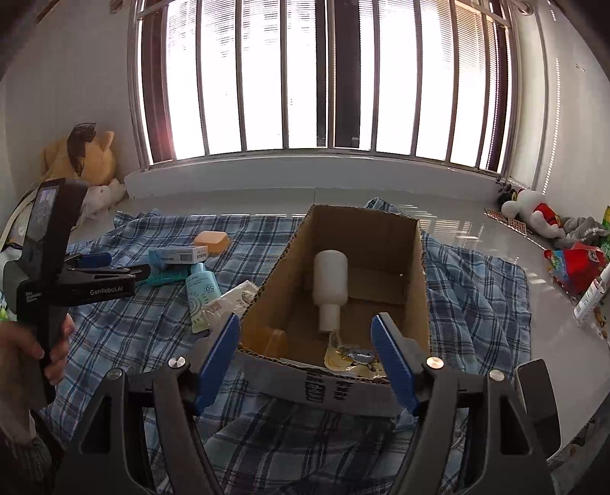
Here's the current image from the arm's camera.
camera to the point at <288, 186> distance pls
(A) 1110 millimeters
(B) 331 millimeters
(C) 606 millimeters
(C)
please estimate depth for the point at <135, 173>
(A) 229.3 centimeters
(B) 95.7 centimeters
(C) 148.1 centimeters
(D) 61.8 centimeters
(D)
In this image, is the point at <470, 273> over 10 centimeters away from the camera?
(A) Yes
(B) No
(A)
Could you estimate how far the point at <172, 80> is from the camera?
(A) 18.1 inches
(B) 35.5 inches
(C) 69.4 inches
(A)
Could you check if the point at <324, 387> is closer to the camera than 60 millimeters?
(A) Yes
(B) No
(B)
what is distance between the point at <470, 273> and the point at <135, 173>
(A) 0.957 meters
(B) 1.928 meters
(A)
